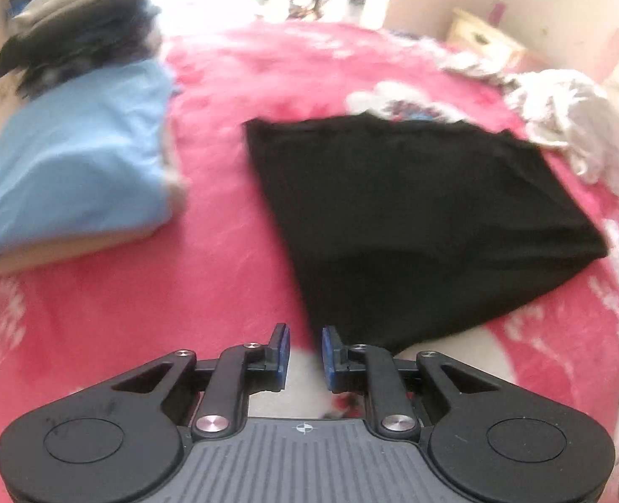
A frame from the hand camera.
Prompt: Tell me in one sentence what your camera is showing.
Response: A black cloth lies on a pink floral cover in front of my open gripper, with a pile of folded fabric on the left and a crumpled white cloth on the right.

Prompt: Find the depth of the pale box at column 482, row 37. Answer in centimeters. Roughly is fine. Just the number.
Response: 111

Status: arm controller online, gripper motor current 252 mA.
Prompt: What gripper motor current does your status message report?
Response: The gripper motor current is reported as 252 mA.

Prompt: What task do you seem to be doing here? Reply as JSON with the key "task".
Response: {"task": "folding clothes"}

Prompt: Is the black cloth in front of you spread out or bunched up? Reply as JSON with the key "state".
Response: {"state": "spread out"}

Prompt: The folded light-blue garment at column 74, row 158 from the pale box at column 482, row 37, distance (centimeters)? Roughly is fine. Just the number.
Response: 171

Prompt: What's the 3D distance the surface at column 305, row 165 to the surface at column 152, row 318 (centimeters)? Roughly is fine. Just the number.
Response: 19

